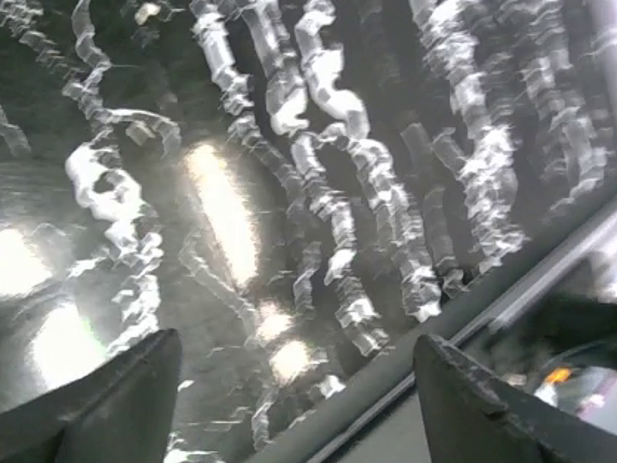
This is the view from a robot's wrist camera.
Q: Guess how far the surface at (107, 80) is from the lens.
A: 30.0 centimeters
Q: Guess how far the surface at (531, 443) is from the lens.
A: 7.9 centimeters
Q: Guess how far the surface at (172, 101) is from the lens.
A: 32.1 centimeters
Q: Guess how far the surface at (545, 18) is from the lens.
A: 54.0 centimeters
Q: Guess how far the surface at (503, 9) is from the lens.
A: 50.3 centimeters
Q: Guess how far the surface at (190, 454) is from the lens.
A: 31.7 centimeters
